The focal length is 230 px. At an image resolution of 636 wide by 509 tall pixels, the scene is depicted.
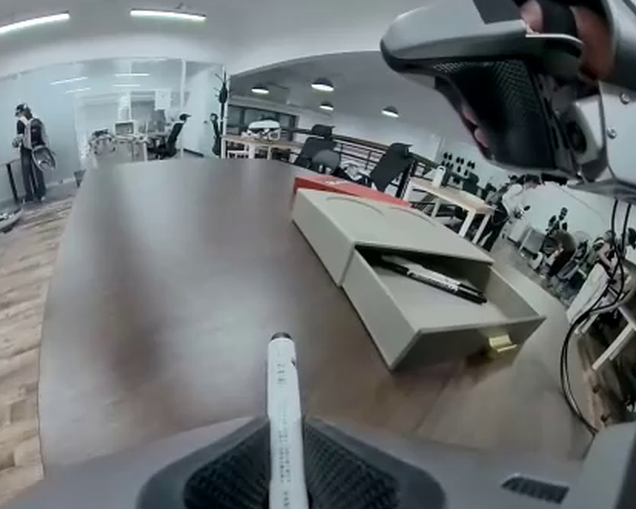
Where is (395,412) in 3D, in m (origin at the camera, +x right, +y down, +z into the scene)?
(0.050, 0.091, 0.117)

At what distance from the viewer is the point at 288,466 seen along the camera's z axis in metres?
0.072

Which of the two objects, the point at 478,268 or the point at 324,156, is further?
the point at 324,156

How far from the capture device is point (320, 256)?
0.853ft

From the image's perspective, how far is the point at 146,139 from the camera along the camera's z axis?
3311 mm

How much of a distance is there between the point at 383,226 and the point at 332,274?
8.7 centimetres

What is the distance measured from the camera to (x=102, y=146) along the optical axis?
2757mm

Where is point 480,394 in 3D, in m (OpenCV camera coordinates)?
(0.130, 0.099, 0.143)

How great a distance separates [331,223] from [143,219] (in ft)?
0.822

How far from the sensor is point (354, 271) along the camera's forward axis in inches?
7.94

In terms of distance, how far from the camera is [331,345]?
154 millimetres

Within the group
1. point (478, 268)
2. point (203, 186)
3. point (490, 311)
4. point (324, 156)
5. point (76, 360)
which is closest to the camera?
point (76, 360)

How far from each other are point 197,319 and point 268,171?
68.8 cm

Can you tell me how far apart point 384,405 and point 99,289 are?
0.762 feet

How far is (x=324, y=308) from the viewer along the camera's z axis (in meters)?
0.190

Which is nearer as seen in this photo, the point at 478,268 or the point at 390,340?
the point at 390,340

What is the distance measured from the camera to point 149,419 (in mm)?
76

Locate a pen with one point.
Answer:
[278,439]
